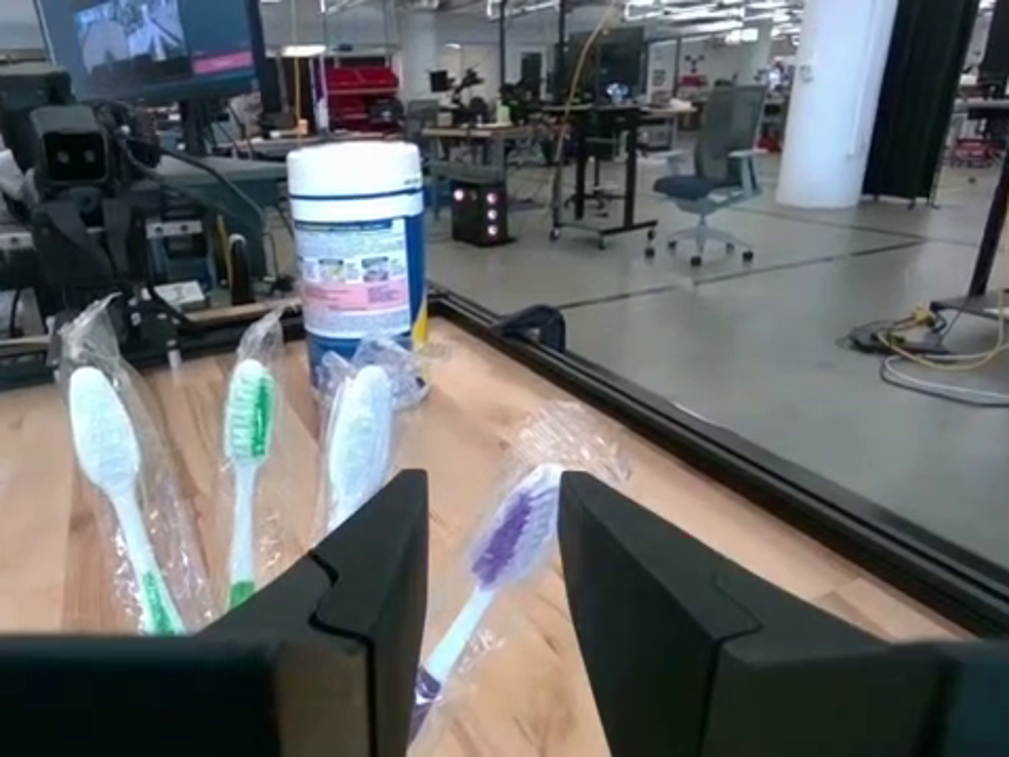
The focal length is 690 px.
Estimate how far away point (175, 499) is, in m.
0.450
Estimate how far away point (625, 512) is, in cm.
8.8
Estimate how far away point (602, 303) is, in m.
3.851
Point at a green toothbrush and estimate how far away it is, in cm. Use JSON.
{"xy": [249, 413], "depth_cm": 19.5}
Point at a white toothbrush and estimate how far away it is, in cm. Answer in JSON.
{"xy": [360, 408], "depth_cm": 16.0}
